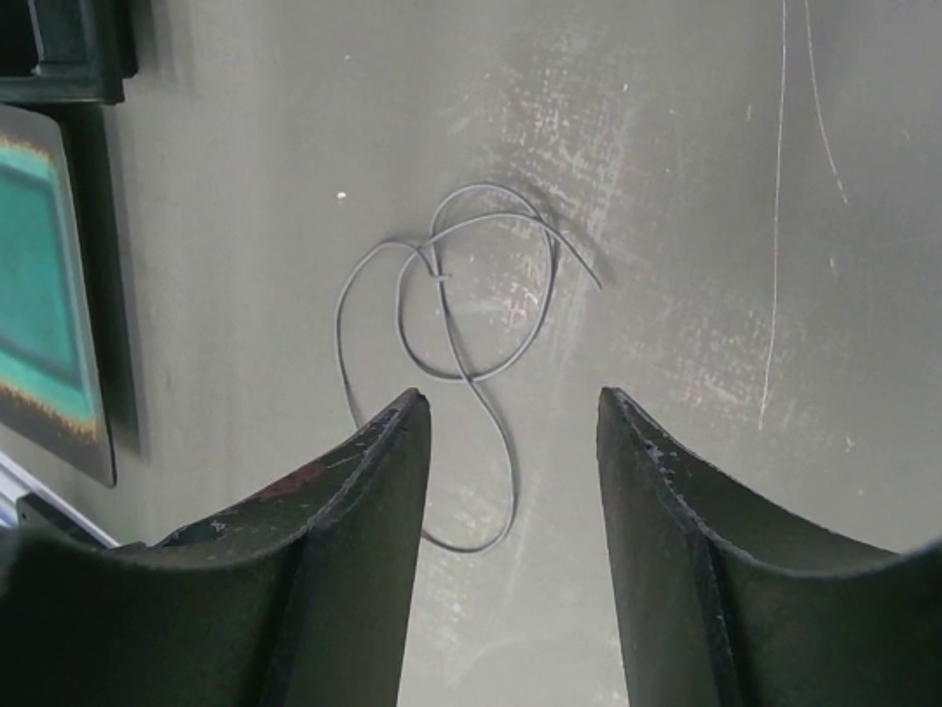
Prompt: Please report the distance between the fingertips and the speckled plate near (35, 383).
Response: approx. 396 mm

